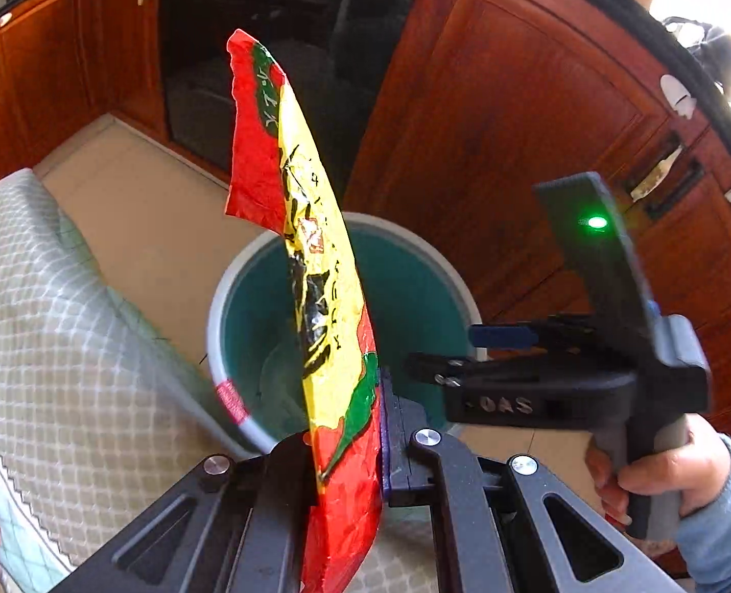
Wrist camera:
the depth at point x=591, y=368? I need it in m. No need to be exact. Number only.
0.10
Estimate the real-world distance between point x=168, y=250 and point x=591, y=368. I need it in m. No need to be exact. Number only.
0.84
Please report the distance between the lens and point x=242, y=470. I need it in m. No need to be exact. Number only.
0.07
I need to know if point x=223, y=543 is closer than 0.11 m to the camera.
Yep
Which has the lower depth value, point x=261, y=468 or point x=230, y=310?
point x=261, y=468
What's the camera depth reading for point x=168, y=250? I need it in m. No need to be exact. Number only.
0.68
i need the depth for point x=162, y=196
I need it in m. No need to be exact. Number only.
0.74
